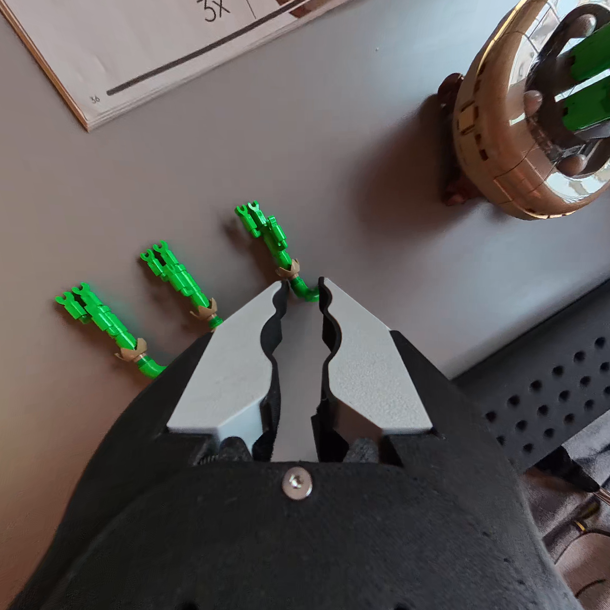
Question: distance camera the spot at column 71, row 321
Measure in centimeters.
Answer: 13.4 centimeters

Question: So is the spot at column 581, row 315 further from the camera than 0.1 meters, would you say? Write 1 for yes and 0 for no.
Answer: 1

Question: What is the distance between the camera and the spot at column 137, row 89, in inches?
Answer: 4.8 inches

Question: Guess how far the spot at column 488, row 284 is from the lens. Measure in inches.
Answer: 7.5 inches

